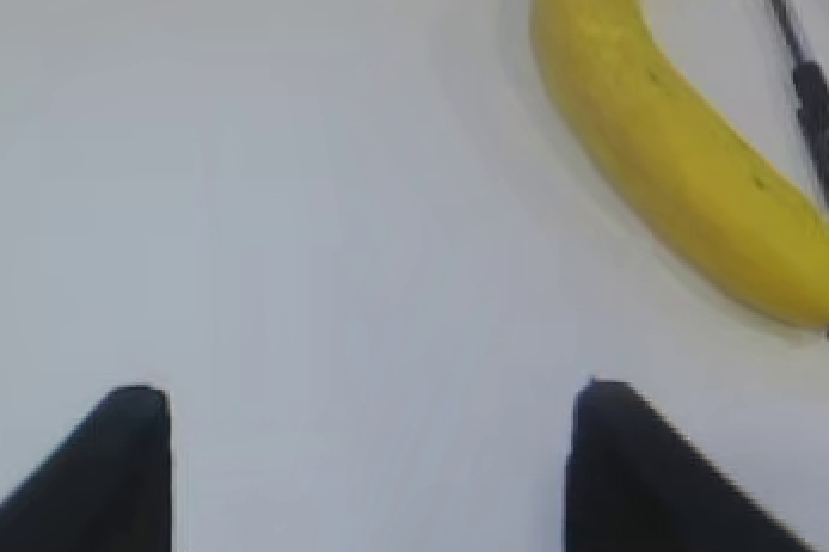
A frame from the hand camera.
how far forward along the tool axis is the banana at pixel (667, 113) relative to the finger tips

around 26 centimeters

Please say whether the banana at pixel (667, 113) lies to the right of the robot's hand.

yes

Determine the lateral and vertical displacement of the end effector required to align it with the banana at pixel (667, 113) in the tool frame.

10 centimeters right / 5 centimeters down

